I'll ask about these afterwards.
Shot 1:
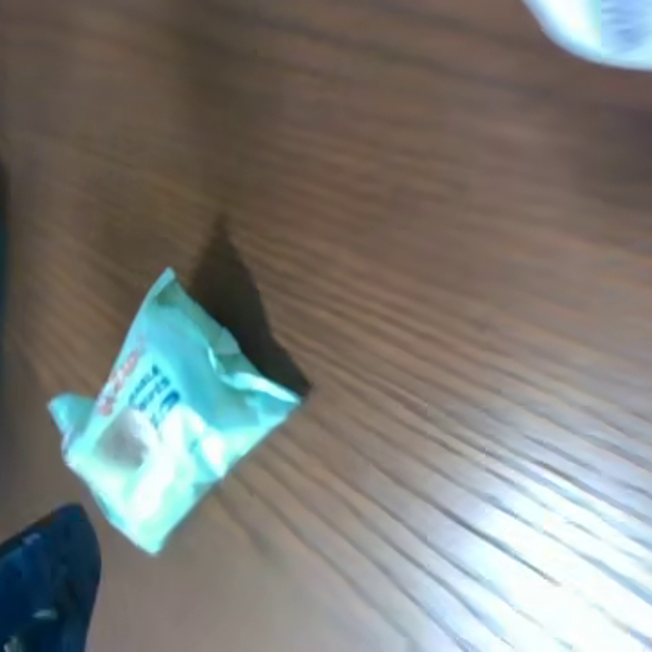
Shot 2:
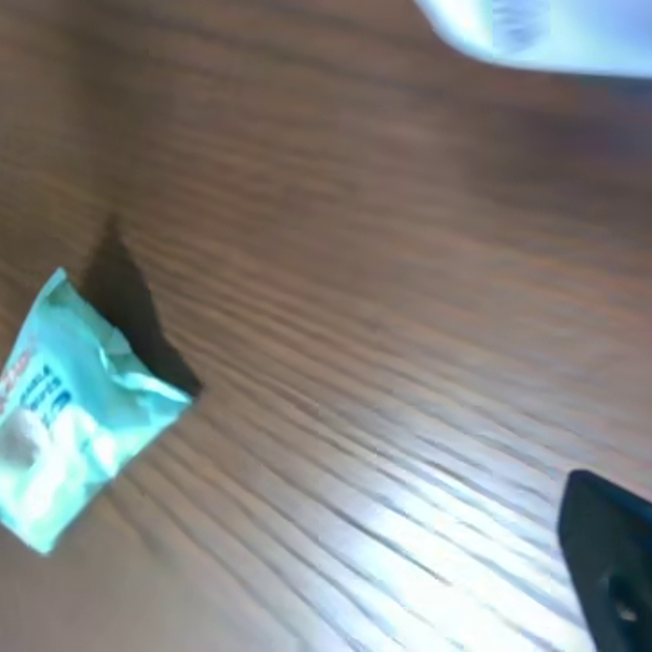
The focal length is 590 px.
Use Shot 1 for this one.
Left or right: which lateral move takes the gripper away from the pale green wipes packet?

Right.

